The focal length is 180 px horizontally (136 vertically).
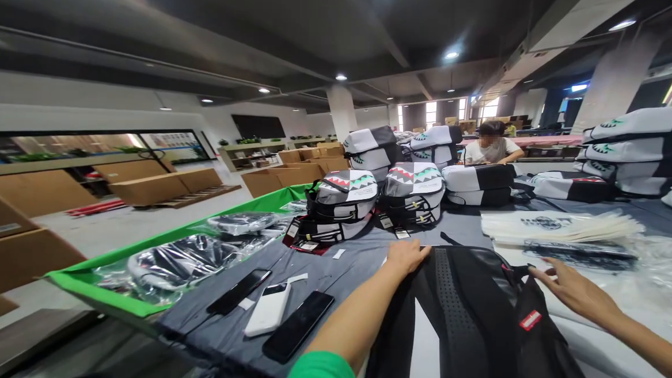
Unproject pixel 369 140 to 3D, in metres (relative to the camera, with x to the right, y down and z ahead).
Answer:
(0.200, -0.389, 1.069)

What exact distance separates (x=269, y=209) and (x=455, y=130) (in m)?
2.21

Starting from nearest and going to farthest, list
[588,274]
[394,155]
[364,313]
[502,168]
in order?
[364,313] → [588,274] → [502,168] → [394,155]

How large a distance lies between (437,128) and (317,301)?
1295 millimetres

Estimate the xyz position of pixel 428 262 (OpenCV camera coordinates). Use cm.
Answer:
(23.3, 25.3, 41.8)

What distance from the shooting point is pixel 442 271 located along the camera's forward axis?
1.275 ft

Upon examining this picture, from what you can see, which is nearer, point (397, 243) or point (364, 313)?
point (364, 313)

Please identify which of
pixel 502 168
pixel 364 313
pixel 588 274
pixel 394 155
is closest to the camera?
pixel 364 313

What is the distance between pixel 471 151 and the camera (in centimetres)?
156.5

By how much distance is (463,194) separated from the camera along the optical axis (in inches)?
33.21

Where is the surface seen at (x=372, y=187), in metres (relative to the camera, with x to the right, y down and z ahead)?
(0.192, -0.008, 0.930)

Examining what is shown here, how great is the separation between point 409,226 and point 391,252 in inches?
17.14

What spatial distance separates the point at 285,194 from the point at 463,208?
8.045ft

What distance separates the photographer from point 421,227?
2.559 ft

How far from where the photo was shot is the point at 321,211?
84.3 centimetres

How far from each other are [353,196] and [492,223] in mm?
687

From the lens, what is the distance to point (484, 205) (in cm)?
85.9

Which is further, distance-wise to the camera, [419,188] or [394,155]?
[394,155]

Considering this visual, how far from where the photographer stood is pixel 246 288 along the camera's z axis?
2.276 ft

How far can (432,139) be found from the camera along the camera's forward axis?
40.46 inches

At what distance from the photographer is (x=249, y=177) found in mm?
2989

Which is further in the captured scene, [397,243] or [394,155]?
[394,155]

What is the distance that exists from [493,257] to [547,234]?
0.45m
